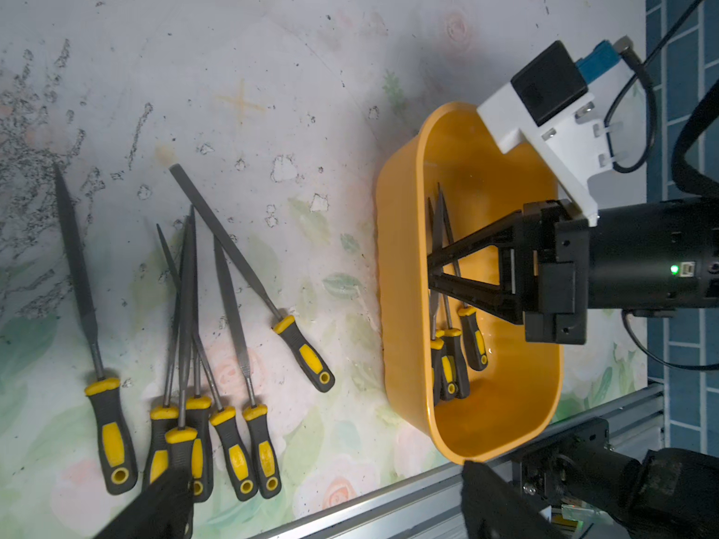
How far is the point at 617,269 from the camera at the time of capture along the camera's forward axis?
18.4cm

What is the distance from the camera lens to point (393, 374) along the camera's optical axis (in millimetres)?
251

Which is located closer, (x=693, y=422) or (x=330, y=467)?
(x=330, y=467)

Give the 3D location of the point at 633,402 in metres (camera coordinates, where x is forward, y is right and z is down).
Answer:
(0.530, 0.424, 0.195)

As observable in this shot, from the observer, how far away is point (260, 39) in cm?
22.4

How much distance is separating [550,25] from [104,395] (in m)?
0.575

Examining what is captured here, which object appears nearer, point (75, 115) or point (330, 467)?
point (75, 115)

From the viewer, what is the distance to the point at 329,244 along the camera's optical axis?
0.813 ft

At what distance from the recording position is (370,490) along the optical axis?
10.28 inches

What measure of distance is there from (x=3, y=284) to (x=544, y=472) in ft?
1.639

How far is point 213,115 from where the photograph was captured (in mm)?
204

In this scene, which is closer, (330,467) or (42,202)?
(42,202)

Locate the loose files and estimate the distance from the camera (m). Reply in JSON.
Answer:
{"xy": [197, 379], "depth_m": 0.191}

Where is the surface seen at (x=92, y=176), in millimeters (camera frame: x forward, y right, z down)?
(166, -153, -50)

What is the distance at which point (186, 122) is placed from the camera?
195 mm

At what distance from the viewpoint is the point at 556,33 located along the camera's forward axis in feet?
1.431

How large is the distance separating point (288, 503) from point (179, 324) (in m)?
0.148

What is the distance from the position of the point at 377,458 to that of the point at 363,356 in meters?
0.085
